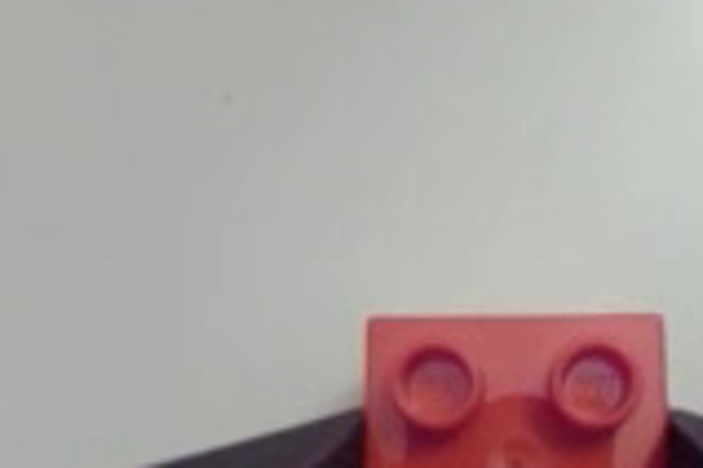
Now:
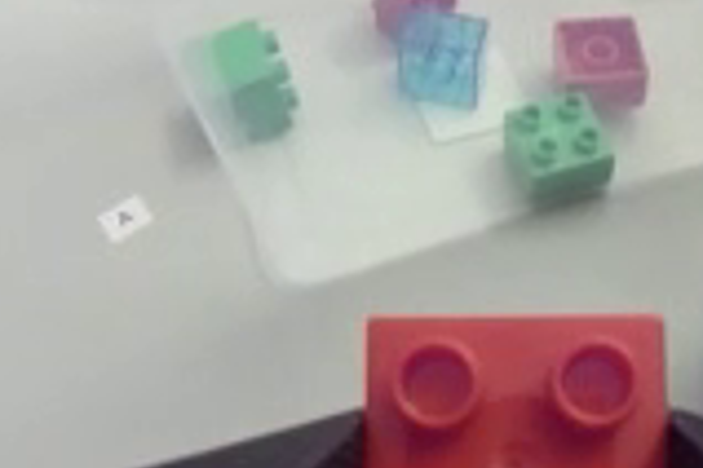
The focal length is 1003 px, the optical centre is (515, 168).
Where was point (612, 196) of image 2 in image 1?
out of view
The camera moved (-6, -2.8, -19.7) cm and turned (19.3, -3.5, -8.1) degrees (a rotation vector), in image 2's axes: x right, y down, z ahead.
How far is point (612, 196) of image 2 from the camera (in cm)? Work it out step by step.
Match in image 1: out of view, so can't triangulate
Depth ≈ 36.9 cm
